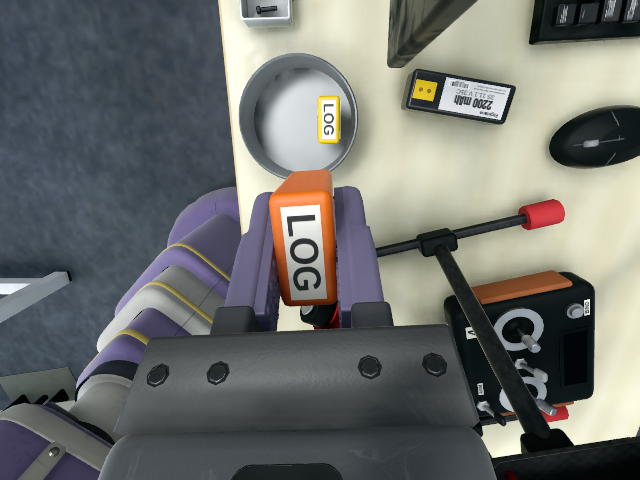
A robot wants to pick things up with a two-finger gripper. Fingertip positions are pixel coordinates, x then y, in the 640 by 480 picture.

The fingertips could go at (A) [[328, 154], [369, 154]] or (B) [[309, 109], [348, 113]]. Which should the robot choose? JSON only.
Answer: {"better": "B", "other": "slips"}

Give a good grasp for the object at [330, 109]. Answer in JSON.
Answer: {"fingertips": [[307, 121], [349, 121]]}

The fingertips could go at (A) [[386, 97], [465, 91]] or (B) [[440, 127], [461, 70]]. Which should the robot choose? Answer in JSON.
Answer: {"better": "B", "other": "finger_hits_object"}

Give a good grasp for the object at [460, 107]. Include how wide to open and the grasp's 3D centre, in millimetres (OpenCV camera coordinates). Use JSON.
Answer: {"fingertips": [[444, 129], [461, 67]], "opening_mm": 59, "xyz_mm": [136, -144, 321]}

